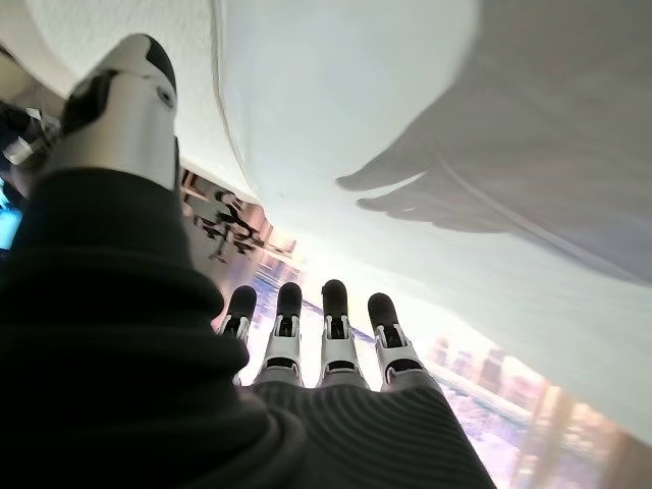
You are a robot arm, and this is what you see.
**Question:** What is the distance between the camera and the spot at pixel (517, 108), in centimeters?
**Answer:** Approx. 11.7 centimeters

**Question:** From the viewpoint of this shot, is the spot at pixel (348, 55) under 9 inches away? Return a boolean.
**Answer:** True

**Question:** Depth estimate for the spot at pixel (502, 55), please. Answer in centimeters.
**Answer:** Approx. 10.5 centimeters

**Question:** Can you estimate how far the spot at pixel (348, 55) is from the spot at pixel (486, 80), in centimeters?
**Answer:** Approx. 5.5 centimeters

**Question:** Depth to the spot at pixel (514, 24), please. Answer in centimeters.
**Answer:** Approx. 9.7 centimeters

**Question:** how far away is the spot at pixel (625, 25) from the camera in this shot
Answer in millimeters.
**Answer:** Approx. 84 millimeters

